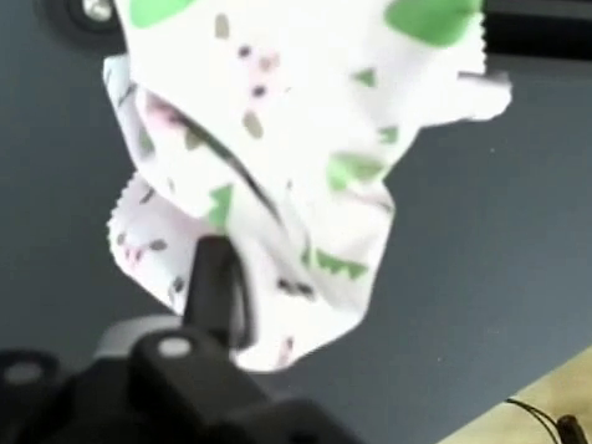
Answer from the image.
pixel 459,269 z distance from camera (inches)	23.0
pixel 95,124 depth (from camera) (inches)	18.6
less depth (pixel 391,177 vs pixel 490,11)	pixel 490,11
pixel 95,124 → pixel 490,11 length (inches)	12.6
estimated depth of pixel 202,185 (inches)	6.4
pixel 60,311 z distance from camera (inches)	22.3
